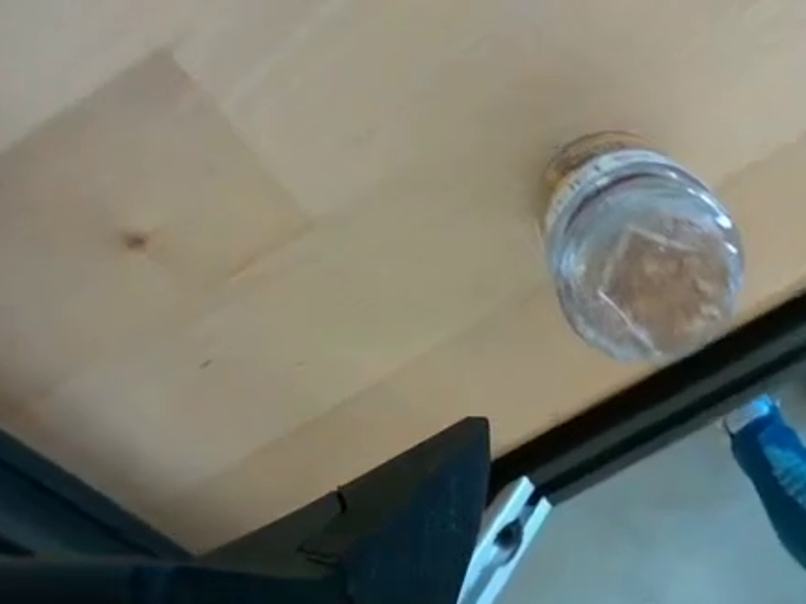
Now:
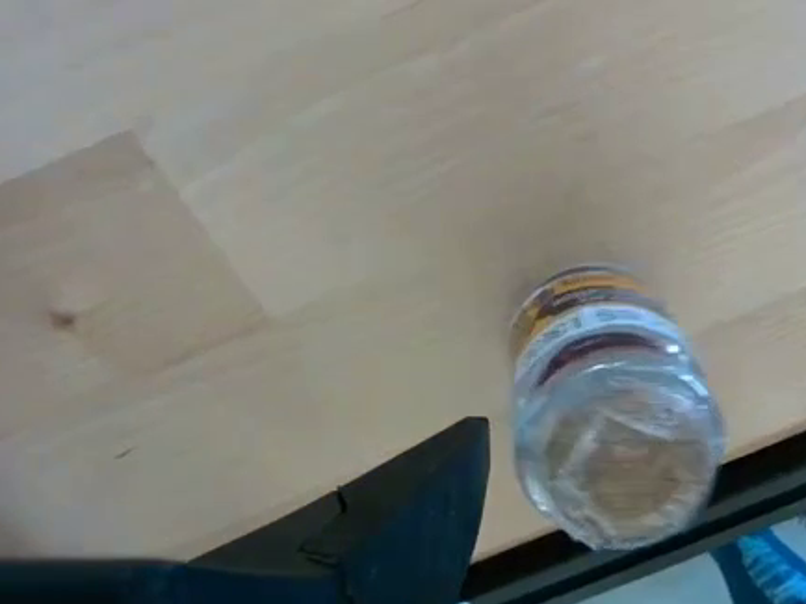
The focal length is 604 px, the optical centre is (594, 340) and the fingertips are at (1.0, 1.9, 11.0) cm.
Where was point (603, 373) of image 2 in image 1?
[626, 201]
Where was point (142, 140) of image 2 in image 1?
[176, 55]
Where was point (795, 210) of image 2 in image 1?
[789, 53]
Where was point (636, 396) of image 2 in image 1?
[659, 215]
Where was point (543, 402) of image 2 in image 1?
[574, 241]
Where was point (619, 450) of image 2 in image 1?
[650, 268]
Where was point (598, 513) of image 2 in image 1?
[638, 328]
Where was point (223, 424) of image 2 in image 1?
[287, 326]
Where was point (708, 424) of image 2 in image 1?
[728, 243]
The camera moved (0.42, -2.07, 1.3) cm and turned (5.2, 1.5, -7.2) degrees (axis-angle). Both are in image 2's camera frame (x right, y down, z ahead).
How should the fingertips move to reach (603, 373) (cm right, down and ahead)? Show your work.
In image 1: (626, 201)
Lens distortion: small
With the camera's turn undone = (626, 201) rotated by (-5.2, -1.5, 7.2) degrees = (623, 262)
Shift in y = 262 - 373 = -111 px
Pixels from centre = 262 - 340 = -78 px
Depth = (focal length · move down - pixels from centre · move ahead) / shift = (604 · (-2.07) - (-78) · 1.3) / (-111) = (-1250.28 - (-101.4)) / (-111) = -1148.88 / (-111) = 10.4 cm
Right of the camera = (x - centre x) · depth / focal length = (603 - 594) · 10.4 / 604 = 0.2 cm
Down from the camera = (y - centre y) · depth / focal length = (373 - 340) · 10.4 / 604 = 0.6 cm
Offset = (right, down, depth) - fingertips = (0.2, 0.6, 10.4) - (1.0, 1.9, 11.0) = (-0.8, -1.3, -0.6) cm
Between the fingers? maybe
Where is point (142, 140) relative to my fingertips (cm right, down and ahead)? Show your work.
In image 1: (176, 55)
Lens distortion: small
With the camera's turn undone = (176, 55) rotated by (-5.2, -1.5, 7.2) degrees = (205, 66)
Shift in y = 66 - 140 = -74 px
Pixels from centre = 66 - 340 = -274 px
Depth = (focal length · move down - pixels from centre · move ahead) / shift = (604 · (-2.07) - (-274) · 1.3) / (-74) = (-1250.28 - (-356.2)) / (-74) = -894.08 / (-74) = 12.1 cm
Right of the camera ≈ -9.2 cm
Down from the camera ≈ -4.1 cm
Offset = (right, down, depth) - fingertips = (-9.2, -4.1, 12.1) - (1.0, 1.9, 11.0) = (-10.2, -6.0, 1.1) cm
Between the fingers? no
